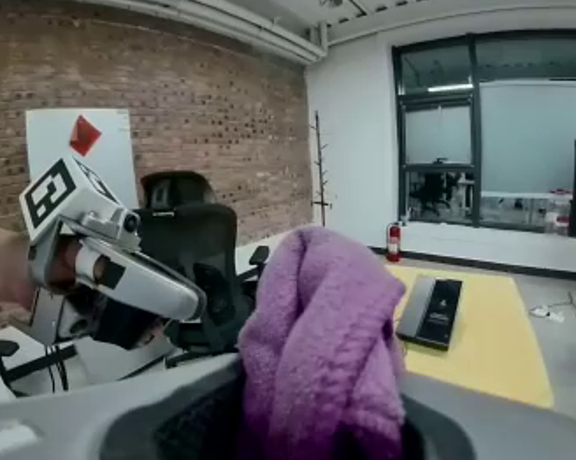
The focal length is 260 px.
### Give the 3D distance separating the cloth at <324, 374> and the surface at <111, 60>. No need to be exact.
2.1 m

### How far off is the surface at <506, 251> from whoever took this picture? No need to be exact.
2.1 m

